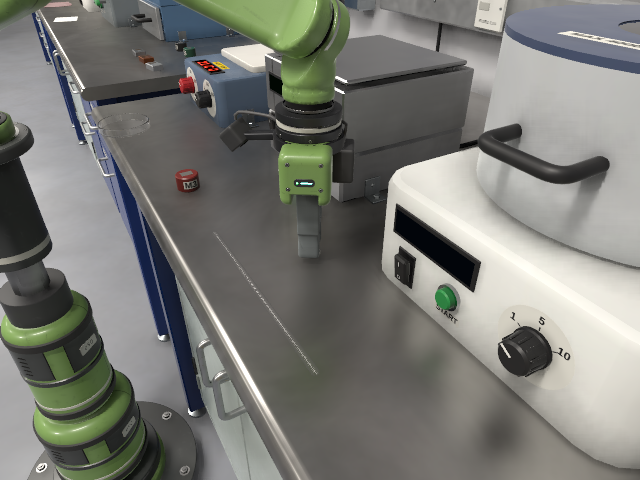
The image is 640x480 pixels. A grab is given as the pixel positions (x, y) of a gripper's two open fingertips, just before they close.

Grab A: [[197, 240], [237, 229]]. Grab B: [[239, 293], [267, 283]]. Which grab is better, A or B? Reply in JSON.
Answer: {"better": "B", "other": "off_balance"}

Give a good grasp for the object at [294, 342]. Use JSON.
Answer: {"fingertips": [[243, 297], [269, 288]]}

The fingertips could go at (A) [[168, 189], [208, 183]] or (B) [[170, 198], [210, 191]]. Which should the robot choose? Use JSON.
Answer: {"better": "A", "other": "misses"}

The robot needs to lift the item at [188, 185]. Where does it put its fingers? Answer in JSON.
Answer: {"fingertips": [[169, 187], [207, 182]]}

